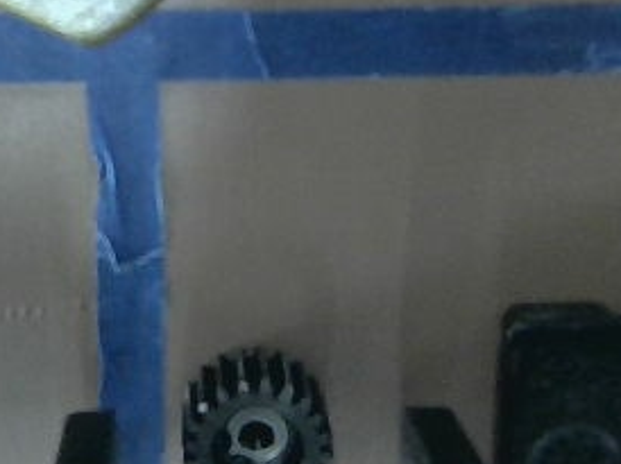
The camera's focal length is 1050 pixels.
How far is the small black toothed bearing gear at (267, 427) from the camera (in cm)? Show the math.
Real size ≈ 2.2 cm
Edge pixels: (181, 438), (327, 420)
Apparent size = √((327 - 181)² + (438 - 420)²) = 147 px
Depth = focal length · real size / apparent size = 1050 · 2.2 / 147 = 15.7 cm
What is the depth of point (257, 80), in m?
0.148
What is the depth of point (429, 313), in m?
0.155
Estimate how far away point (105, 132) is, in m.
0.150
